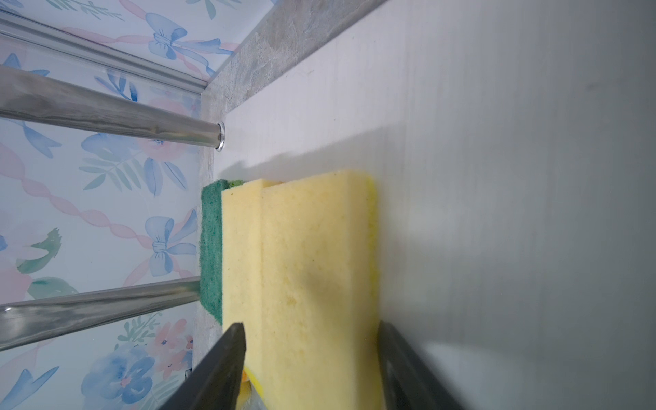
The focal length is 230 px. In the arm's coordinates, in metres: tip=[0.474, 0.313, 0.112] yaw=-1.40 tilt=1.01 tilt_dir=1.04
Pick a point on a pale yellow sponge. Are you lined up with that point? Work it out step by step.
Pale yellow sponge: at (319, 278)
Going straight down, the gripper lands at: (320, 331)
Error right in the image ~ 0.001 m
Error up in the image ~ 0.021 m
Image right, in the arm's axes = (cos(yaw), sin(yaw)) = (cos(-1.40), sin(-1.40)) = (0.170, -0.985)
Image up, in the arm's axes = (-sin(yaw), cos(yaw)) = (0.985, 0.170)
Move = error right * image right + error up * image up = 0.001 * (0.170, -0.985) + 0.021 * (0.985, 0.170) = (0.021, 0.003) m
Target = tip + move = (0.474, 0.313) + (0.021, 0.003) = (0.495, 0.316) m
Distance to move = sqrt(0.021**2 + 0.003**2) = 0.021 m
Lined up (within 0.02 m)? 0.021 >= 0.02, so no
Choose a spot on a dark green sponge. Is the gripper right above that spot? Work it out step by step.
Dark green sponge: at (210, 244)
Going straight down, the gripper lands at: (320, 331)
Error right in the image ~ -0.152 m
Error up in the image ~ 0.029 m
Image right, in the arm's axes = (cos(yaw), sin(yaw)) = (cos(-1.40), sin(-1.40)) = (0.170, -0.985)
Image up, in the arm's axes = (-sin(yaw), cos(yaw)) = (0.985, 0.170)
Move = error right * image right + error up * image up = -0.152 * (0.170, -0.985) + 0.029 * (0.985, 0.170) = (0.003, 0.155) m
Target = tip + move = (0.474, 0.313) + (0.003, 0.155) = (0.477, 0.468) m
Distance to move = sqrt(0.003**2 + 0.155**2) = 0.155 m
Lined up (within 0.02 m)? 0.155 >= 0.02, so no
